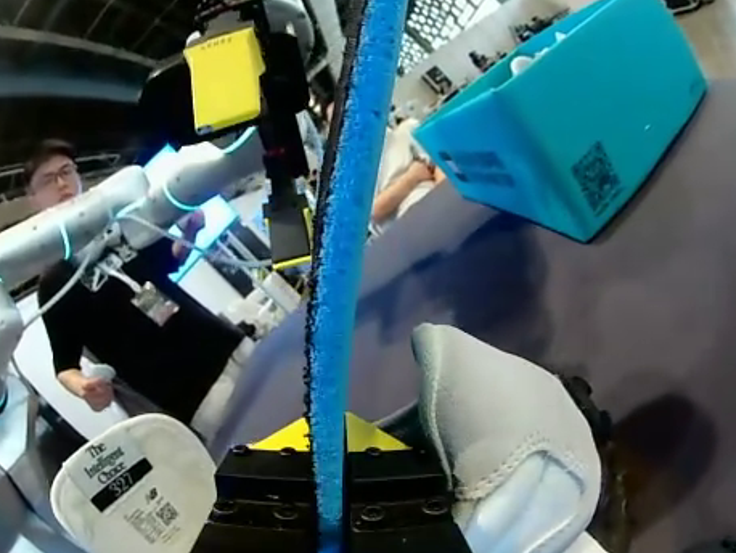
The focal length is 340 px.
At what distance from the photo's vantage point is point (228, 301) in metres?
4.469

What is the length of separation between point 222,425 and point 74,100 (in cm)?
596.0

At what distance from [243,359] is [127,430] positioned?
859mm

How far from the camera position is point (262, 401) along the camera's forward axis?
52.6 centimetres

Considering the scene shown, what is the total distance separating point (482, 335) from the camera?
265 mm

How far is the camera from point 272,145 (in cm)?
20.7

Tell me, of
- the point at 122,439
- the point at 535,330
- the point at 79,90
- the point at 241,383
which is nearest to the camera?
the point at 122,439

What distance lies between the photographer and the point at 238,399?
0.635 m

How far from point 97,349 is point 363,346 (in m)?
0.794

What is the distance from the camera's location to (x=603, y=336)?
0.553 ft

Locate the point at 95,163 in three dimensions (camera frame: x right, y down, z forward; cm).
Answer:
(-525.5, -234.0, 477.9)

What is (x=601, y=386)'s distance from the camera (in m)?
0.146

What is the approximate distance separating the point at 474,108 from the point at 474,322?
183mm

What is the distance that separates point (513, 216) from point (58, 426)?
2.972 m

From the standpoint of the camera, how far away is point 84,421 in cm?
183.3

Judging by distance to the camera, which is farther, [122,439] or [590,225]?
[590,225]

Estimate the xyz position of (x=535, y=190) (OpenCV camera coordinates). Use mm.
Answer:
(150, -77, 268)

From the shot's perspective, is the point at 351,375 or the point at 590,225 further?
the point at 351,375

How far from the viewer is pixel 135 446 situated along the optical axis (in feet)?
0.352

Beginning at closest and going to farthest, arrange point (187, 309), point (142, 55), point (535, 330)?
point (535, 330)
point (187, 309)
point (142, 55)

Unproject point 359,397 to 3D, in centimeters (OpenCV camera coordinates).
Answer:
(-0.7, 12.3, 33.0)

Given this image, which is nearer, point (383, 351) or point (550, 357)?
point (550, 357)

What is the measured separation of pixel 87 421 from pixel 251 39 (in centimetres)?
312.2
